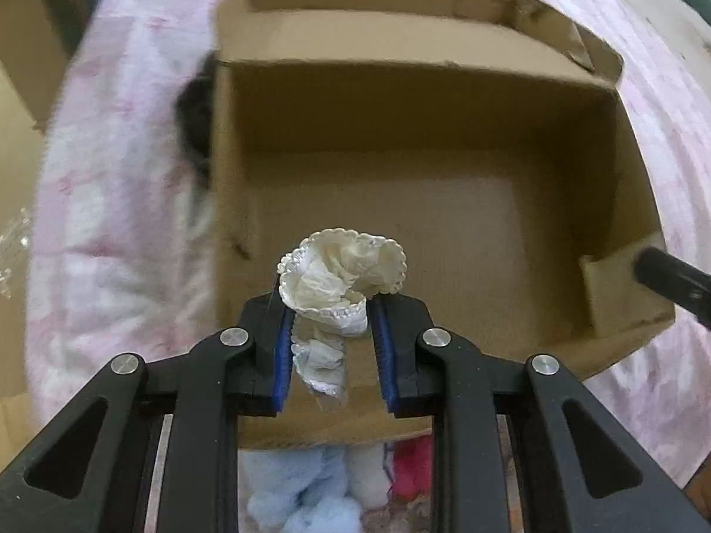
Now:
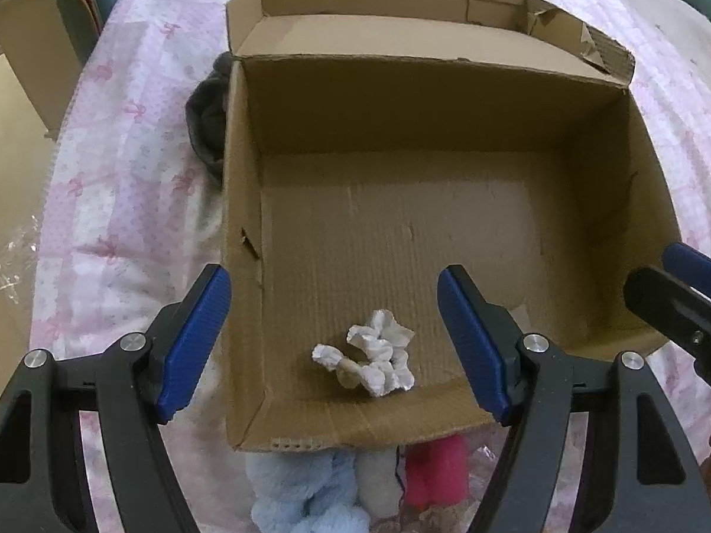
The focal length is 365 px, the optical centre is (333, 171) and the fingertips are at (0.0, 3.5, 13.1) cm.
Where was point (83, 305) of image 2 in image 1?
[77, 305]
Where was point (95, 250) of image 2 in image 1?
[87, 250]
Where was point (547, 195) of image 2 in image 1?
[533, 193]
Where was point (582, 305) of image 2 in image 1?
[565, 303]
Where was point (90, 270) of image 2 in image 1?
[83, 270]
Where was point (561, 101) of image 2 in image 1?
[548, 102]
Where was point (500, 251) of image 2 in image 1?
[485, 249]
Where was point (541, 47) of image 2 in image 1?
[529, 45]
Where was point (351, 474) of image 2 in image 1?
[342, 467]
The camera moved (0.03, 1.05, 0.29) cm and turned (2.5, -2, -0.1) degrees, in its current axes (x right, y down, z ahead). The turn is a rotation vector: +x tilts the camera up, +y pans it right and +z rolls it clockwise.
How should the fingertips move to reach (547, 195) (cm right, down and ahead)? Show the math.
Match in image 1: (533, 193)
Lens distortion: too large to triangulate
Depth ~ 27.4 cm
Right of the camera ~ 18.4 cm
Down from the camera ~ 2.1 cm
From the fingertips = (right, down, depth) - fingertips = (18.4, 2.1, 27.4) - (0.0, 3.5, 13.1) = (18.4, -1.4, 14.3) cm
Would the fingertips close on that exact spot? no
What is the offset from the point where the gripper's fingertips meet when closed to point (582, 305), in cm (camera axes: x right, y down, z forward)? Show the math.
Match in image 1: (565, 303)
Lens distortion: too large to triangulate
Depth ~ 22.9 cm
Right of the camera ~ 20.0 cm
Down from the camera ~ 10.8 cm
From the fingertips = (right, down, depth) - fingertips = (20.0, 10.8, 22.9) - (0.0, 3.5, 13.1) = (20.0, 7.3, 9.8) cm
Would the fingertips close on that exact spot? no
